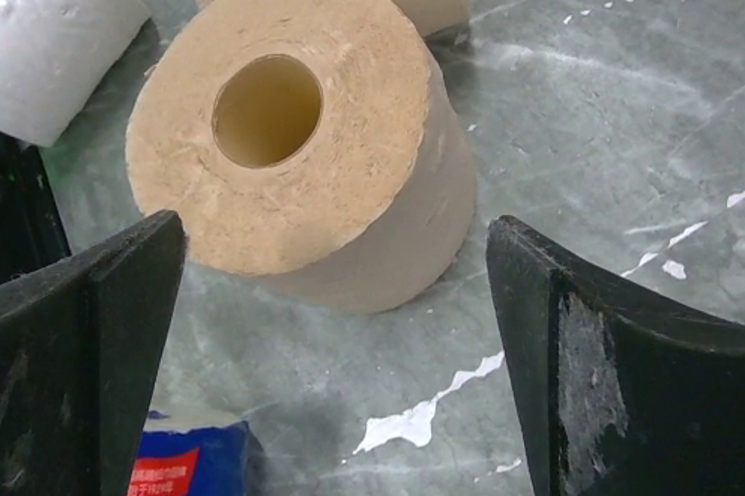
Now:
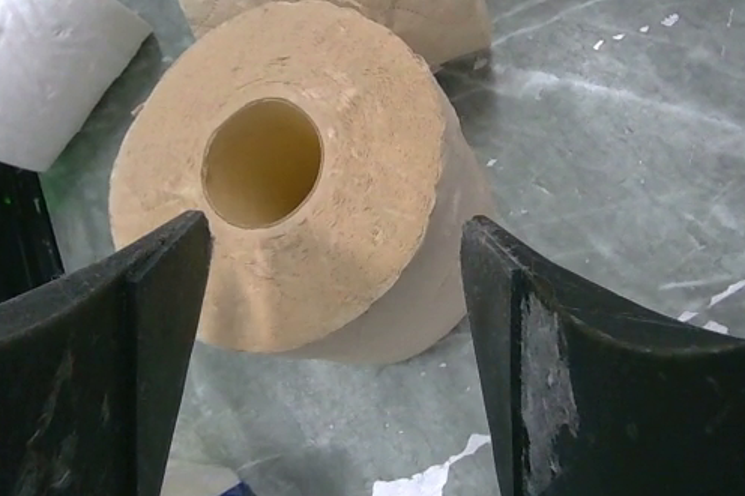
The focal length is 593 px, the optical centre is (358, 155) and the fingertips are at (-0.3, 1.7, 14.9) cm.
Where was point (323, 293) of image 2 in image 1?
[325, 219]
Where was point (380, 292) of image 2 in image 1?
[376, 214]
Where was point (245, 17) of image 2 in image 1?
out of view
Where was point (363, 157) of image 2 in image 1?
[358, 101]
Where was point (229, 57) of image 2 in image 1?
[235, 21]
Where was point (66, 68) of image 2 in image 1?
[72, 46]
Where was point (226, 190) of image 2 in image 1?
[234, 136]
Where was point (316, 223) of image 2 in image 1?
[317, 160]
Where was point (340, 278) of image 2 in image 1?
[339, 206]
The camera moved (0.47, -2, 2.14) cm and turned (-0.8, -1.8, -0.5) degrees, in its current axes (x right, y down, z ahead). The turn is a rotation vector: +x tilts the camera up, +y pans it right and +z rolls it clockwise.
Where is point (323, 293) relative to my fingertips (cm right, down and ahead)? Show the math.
In image 1: (325, 219)
Lens distortion: small
Without the rotation = (325, 219) rotated by (0.8, 1.8, 0.5) degrees = (343, 210)
Parallax in y = 210 - 293 = -83 px
Pixels from centre = 210 - 155 = 55 px
Depth = (focal length · move down - pixels from centre · move ahead) / parallax = (593 · (-2) - 55 · 2.14) / (-83) = (-1186 - 117.7) / (-83) = -1303.7 / (-83) = 15.7 cm
Right of the camera = (x - centre x) · depth / focal length = (323 - 358) · 15.7 / 593 = -0.9 cm
Down from the camera = (y - centre y) · depth / focal length = (293 - 155) · 15.7 / 593 = 3.7 cm
Offset = (right, down, depth) - fingertips = (-0.9, 3.7, 15.7) - (-0.3, 1.7, 14.9) = (-0.6, 2.0, 0.8) cm
Between the fingers? no
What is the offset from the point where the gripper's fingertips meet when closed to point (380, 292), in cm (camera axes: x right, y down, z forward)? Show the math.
In image 1: (376, 214)
Lens distortion: small
Without the rotation = (376, 214) rotated by (0.8, 1.8, 0.5) degrees = (394, 206)
Parallax in y = 206 - 292 = -86 px
Pixels from centre = 206 - 155 = 51 px
Depth = (focal length · move down - pixels from centre · move ahead) / parallax = (593 · (-2) - 51 · 2.14) / (-86) = (-1186 - 109.14) / (-86) = -1295.14 / (-86) = 15.1 cm
Right of the camera = (x - centre x) · depth / focal length = (380 - 358) · 15.1 / 593 = 0.6 cm
Down from the camera = (y - centre y) · depth / focal length = (292 - 155) · 15.1 / 593 = 3.5 cm
Offset = (right, down, depth) - fingertips = (0.6, 3.5, 15.1) - (-0.3, 1.7, 14.9) = (0.9, 1.8, 0.2) cm
Between the fingers? maybe
